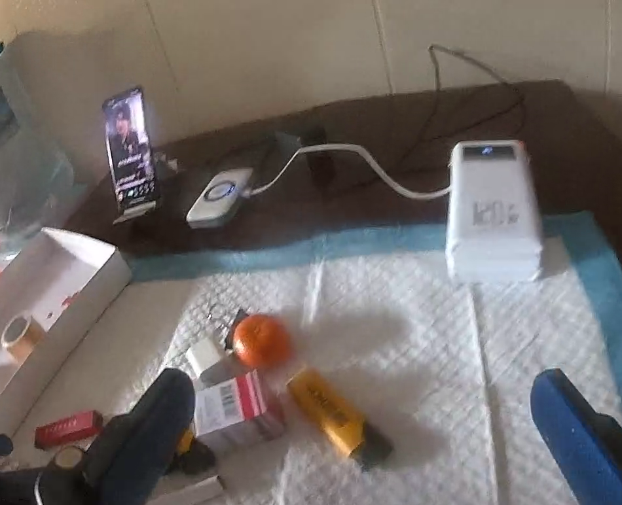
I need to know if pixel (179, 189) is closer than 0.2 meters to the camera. nope
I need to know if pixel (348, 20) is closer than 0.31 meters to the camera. nope
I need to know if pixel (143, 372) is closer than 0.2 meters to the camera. nope
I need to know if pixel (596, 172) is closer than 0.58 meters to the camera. yep
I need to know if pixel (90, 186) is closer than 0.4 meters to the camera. nope
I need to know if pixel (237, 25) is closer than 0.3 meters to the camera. nope
